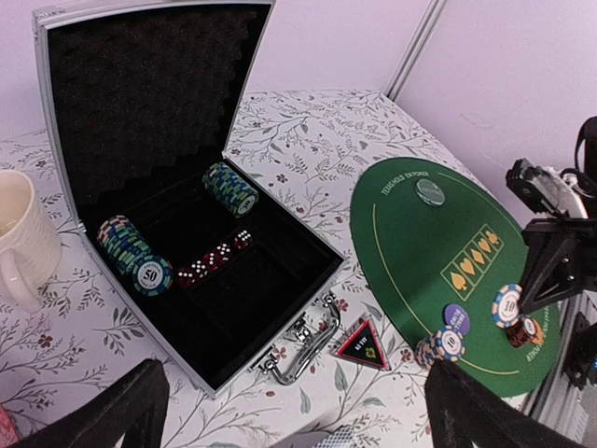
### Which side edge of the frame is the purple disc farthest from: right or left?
Left.

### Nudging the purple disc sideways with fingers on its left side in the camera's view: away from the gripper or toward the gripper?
Away from the gripper.

